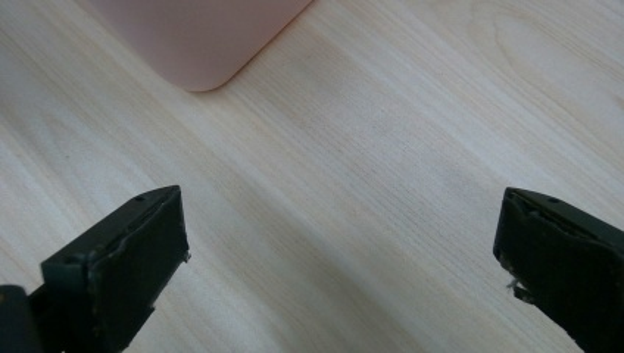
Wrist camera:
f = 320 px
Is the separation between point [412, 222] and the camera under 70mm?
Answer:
no
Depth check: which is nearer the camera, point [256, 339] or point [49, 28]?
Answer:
point [256, 339]
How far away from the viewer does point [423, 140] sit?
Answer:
151mm
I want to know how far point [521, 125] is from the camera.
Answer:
152mm
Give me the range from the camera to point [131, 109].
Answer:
155mm
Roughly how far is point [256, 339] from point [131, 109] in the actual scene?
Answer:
122mm
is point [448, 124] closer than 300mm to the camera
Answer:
yes
